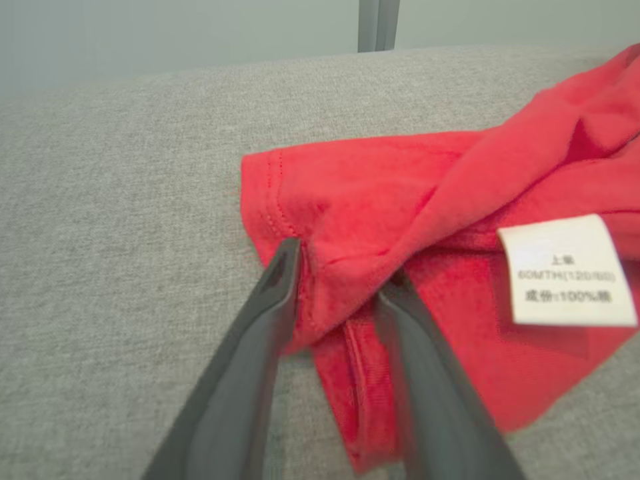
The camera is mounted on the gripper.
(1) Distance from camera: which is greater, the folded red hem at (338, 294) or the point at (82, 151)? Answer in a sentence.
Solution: It's the point at (82, 151).
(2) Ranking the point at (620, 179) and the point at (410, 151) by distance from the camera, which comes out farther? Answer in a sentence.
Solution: The point at (410, 151) sits farther back.
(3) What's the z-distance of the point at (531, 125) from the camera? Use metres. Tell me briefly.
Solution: Roughly 0.103 meters.
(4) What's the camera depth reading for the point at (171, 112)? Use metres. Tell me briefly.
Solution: Close to 0.196 meters.
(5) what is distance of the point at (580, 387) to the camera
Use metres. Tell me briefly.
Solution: Somewhere near 0.091 meters.
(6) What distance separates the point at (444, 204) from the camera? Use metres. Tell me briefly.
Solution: About 0.086 meters from the camera.
